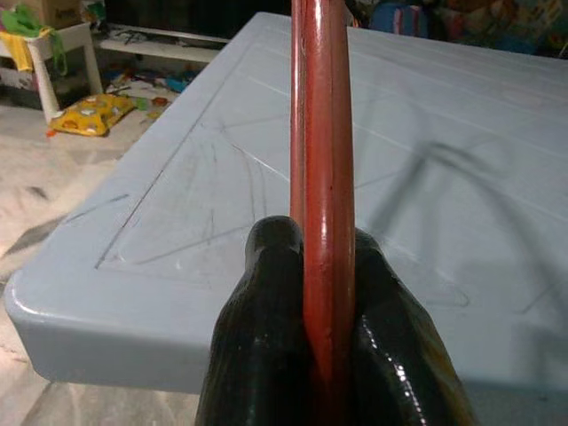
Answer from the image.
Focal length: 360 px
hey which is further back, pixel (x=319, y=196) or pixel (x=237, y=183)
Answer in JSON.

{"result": "pixel (x=237, y=183)"}

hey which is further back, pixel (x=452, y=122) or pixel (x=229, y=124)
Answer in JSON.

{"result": "pixel (x=452, y=122)"}

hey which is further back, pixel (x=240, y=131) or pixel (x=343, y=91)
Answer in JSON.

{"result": "pixel (x=240, y=131)"}

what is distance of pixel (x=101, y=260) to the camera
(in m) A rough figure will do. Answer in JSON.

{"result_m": 0.15}

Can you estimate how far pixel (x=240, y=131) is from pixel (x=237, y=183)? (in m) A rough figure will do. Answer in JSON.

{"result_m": 0.07}

